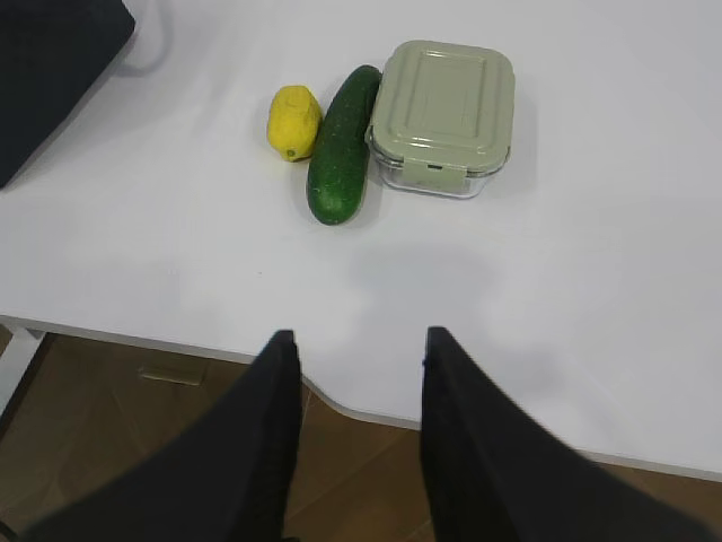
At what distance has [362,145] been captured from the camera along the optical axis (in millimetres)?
442

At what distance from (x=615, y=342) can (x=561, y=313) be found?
0.127 feet

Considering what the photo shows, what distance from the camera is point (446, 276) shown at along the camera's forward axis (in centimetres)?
40.6

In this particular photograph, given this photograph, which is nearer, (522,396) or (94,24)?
(522,396)

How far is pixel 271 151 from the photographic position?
1.558 ft

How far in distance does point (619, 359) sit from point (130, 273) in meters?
0.345

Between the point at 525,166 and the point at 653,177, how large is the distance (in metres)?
0.105

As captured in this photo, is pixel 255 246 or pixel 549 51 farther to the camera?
pixel 549 51

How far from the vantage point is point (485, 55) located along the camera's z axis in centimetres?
45.4

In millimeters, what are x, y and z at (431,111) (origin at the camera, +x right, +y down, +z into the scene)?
(51, -105, 417)

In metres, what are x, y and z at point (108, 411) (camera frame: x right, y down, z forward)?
(-0.547, 0.346, 1.198)

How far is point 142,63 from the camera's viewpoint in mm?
541

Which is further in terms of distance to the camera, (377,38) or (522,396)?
(377,38)

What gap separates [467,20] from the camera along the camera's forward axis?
588mm

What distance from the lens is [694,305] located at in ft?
1.292

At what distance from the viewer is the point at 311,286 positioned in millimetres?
400

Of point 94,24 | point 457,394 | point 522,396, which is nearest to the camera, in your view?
point 457,394

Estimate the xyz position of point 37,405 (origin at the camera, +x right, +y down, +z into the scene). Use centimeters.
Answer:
(-70.4, 33.5, 120.5)

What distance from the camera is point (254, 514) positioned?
2.82 inches

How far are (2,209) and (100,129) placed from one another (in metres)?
0.104

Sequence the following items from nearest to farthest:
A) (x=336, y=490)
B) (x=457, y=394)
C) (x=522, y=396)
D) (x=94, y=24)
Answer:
(x=457, y=394) < (x=522, y=396) < (x=94, y=24) < (x=336, y=490)

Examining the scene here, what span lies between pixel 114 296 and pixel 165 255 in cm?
4.5

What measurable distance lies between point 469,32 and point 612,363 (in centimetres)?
36.9
